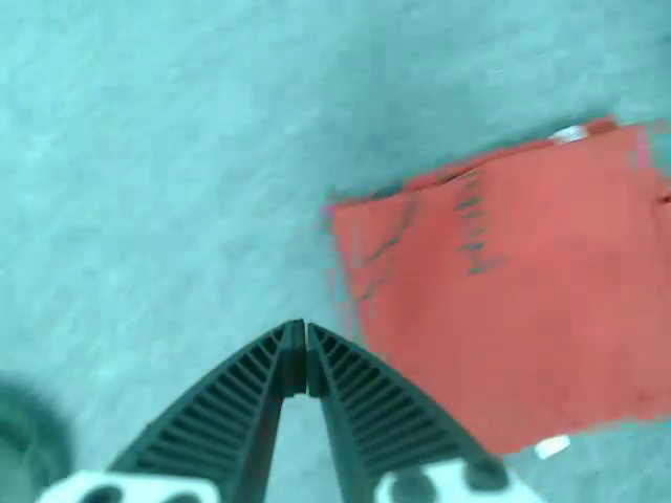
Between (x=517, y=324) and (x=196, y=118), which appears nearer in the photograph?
(x=517, y=324)

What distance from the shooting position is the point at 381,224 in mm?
260

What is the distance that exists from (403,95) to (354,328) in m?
0.14

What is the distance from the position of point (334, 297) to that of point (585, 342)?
0.13 m

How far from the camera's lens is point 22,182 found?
0.897 ft

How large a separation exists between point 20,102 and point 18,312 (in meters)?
0.12

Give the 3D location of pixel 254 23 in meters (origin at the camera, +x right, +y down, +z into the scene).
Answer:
(-0.046, -0.133, 0.277)

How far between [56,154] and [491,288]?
10.08 inches

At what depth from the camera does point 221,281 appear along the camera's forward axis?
0.27m

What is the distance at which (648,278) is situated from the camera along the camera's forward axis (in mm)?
241

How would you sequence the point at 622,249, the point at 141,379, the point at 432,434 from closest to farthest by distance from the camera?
the point at 432,434 < the point at 622,249 < the point at 141,379

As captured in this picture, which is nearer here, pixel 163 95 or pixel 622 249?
pixel 622 249

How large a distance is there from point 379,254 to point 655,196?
14.3 centimetres

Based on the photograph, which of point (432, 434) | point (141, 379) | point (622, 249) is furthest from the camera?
point (141, 379)

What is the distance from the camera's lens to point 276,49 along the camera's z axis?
27.5 centimetres

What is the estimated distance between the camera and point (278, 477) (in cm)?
26.2

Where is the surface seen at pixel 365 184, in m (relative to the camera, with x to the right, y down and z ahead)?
(0.018, -0.038, 0.269)

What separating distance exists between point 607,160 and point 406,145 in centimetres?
10.3

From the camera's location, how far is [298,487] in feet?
0.86

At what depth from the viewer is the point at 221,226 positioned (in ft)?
0.88

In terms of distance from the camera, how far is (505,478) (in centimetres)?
7.3

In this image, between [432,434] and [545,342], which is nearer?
[432,434]

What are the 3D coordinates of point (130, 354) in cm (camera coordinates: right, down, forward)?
(-11.4, 5.8, 26.7)
